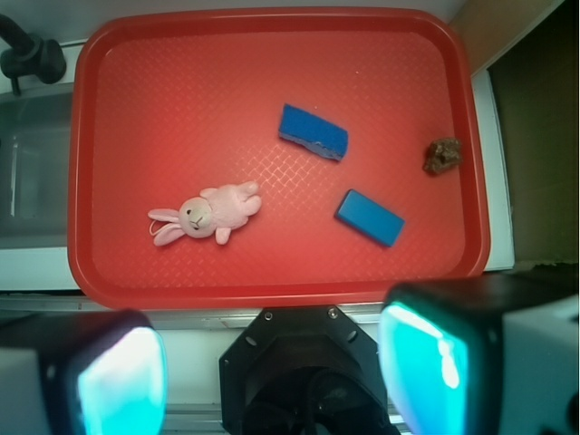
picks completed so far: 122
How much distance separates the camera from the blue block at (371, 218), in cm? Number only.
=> 29.1
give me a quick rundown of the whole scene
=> A red tray holds a pink plush rabbit, two blue blocks and a small rough brown lump. A sink with a dark faucet is off to the left, and the gripper's glowing fingertips show along the bottom edge.
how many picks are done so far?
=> 122 picks have been completed so far.
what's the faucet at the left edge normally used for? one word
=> Washing
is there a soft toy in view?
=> Yes, a small plush toy is lying in view.
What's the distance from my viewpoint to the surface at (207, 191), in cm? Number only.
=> 28.7
